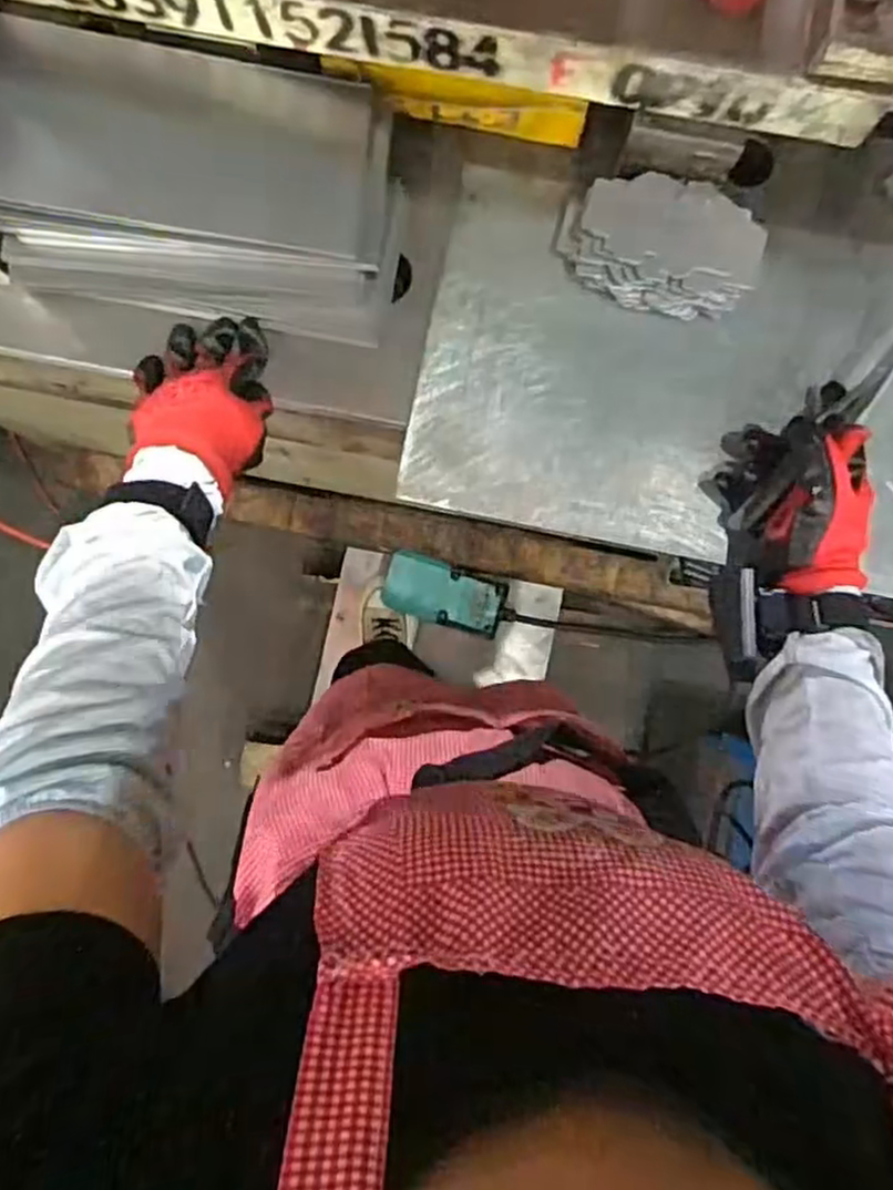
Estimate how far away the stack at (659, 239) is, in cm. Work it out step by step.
Edges: (552, 245), (766, 244)
Real size ≈ 15.3 cm
Size in pixels = √((766 - 552)² + (245 - 244)²) = 214 px
Focal length ≈ 800 px
Distance from the camera = focal length × real size / size in pixels = 800 × 15.3 / 214 = 57.2 cm
